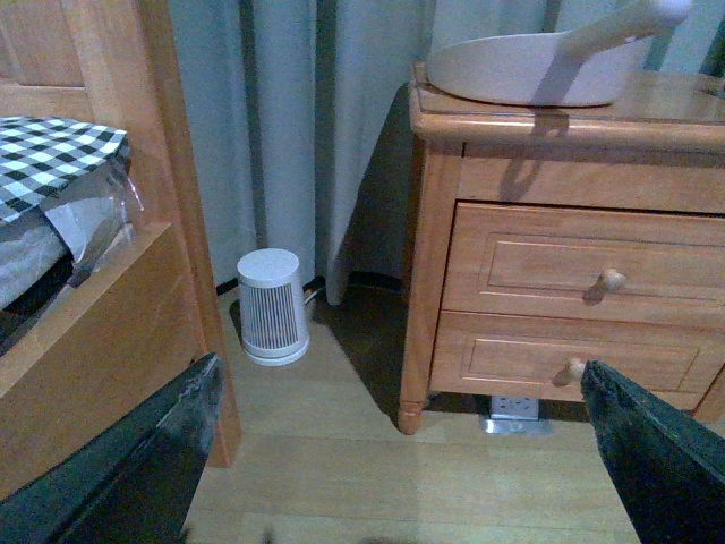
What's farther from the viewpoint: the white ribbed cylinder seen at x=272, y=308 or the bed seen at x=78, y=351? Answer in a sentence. Between the bed seen at x=78, y=351 and the white ribbed cylinder seen at x=272, y=308, the one that lies farther from the camera is the white ribbed cylinder.
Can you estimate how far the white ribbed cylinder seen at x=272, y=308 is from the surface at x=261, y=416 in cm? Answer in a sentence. The estimated distance from the white ribbed cylinder seen at x=272, y=308 to the surface at x=261, y=416 is 18.6 centimeters.
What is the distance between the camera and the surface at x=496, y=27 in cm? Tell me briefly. The depth at the surface at x=496, y=27 is 64.5 centimeters.
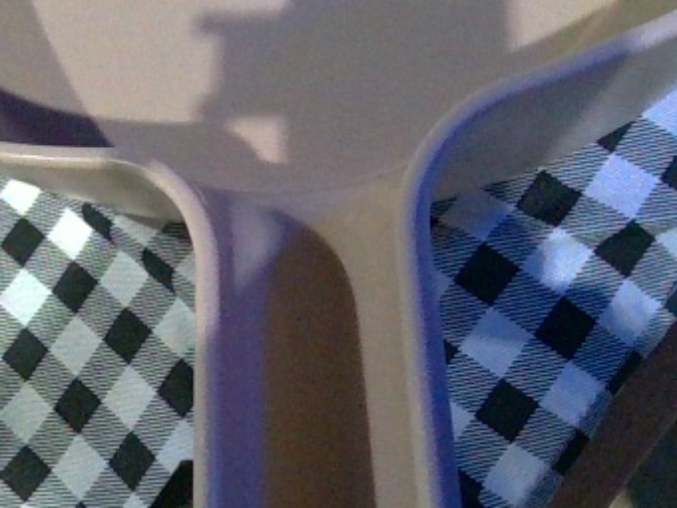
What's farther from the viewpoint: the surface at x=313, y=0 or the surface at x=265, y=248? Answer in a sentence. Between the surface at x=265, y=248 and the surface at x=313, y=0, the one that lies farther from the camera is the surface at x=313, y=0.
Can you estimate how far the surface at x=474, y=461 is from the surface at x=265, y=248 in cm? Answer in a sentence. The estimated distance from the surface at x=474, y=461 to the surface at x=265, y=248 is 7.8 centimeters.
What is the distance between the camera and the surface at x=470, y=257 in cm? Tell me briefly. The depth at the surface at x=470, y=257 is 16.9 centimeters.
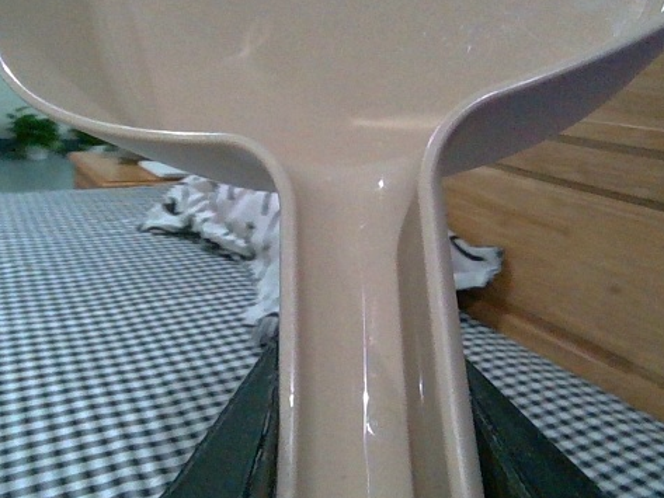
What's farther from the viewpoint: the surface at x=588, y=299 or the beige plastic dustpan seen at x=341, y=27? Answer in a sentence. Between the beige plastic dustpan seen at x=341, y=27 and the surface at x=588, y=299, the one that lies farther from the camera is the surface at x=588, y=299.
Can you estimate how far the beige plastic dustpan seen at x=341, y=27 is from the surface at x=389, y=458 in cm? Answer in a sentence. The estimated distance from the beige plastic dustpan seen at x=341, y=27 to the surface at x=389, y=458 is 14.1 centimeters.
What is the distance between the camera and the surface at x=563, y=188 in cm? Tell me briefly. The depth at the surface at x=563, y=188 is 77.8 centimeters.
